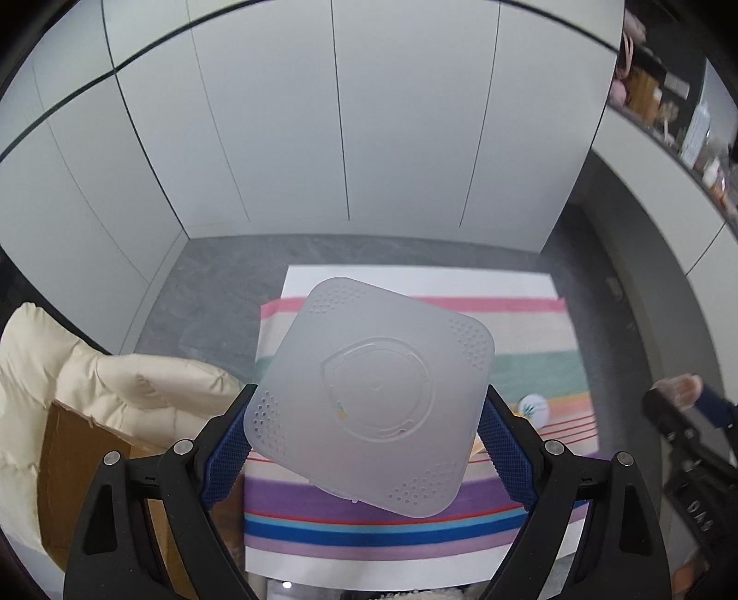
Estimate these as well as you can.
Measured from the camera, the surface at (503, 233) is 110.6 cm away.
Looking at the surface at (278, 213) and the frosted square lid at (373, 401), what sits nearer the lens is the frosted square lid at (373, 401).
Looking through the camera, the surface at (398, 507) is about 7.5 cm away.
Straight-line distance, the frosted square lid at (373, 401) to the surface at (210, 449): 5.5 cm.
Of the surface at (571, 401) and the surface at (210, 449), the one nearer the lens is the surface at (210, 449).
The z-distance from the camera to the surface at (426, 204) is 104.2 cm.
